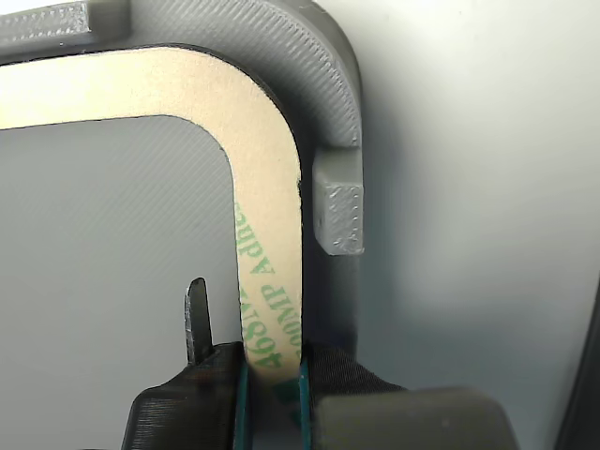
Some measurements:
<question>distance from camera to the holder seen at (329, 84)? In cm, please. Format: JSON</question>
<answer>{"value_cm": 11.7}</answer>
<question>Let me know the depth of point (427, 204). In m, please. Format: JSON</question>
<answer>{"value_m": 0.178}</answer>
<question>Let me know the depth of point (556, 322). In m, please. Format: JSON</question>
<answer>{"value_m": 0.192}</answer>
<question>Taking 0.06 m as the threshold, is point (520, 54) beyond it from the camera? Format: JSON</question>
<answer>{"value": true}</answer>
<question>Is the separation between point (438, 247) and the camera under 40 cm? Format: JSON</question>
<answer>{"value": true}</answer>
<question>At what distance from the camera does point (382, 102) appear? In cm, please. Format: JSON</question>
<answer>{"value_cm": 16.7}</answer>
